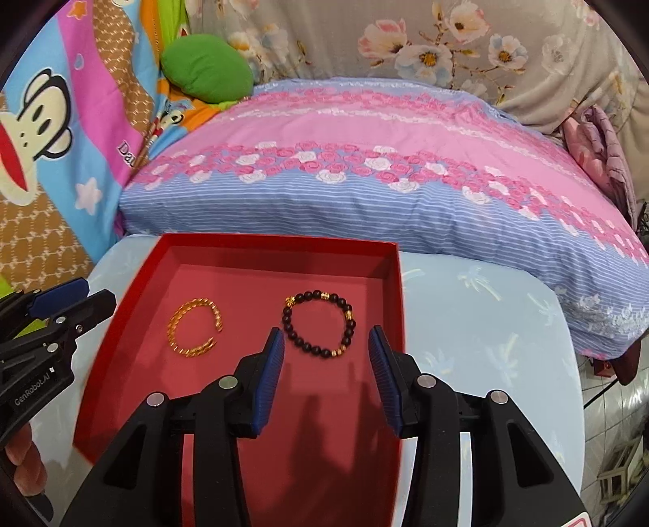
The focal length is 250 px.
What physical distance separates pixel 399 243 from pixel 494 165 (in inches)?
10.81

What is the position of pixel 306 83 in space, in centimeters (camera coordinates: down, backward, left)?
(-68.6, -71.9, 7.0)

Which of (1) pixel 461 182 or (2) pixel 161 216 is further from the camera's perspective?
(2) pixel 161 216

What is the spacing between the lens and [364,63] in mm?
681

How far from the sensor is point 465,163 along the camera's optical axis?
1.112 ft

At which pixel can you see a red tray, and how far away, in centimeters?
(122, 345), 16.9 centimeters

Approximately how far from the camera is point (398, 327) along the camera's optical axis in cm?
16.0

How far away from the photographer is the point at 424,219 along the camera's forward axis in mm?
264

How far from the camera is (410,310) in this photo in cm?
21.3

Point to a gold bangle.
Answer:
(195, 328)

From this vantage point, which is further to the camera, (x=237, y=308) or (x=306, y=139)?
(x=306, y=139)

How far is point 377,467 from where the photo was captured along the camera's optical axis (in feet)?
0.43

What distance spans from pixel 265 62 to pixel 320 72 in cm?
22.2

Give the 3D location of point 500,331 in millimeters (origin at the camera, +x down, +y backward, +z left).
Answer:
(55, -190, -164)

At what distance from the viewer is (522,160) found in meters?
0.38

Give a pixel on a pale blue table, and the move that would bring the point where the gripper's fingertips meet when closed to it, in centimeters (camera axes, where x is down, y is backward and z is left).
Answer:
(487,324), offset (1.2, -6.7, -14.9)

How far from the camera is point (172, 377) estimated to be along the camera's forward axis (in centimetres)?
17.8

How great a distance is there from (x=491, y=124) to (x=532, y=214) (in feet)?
1.66

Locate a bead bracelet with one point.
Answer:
(321, 324)

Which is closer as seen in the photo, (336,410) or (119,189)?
(336,410)

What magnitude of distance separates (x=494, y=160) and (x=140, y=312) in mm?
583
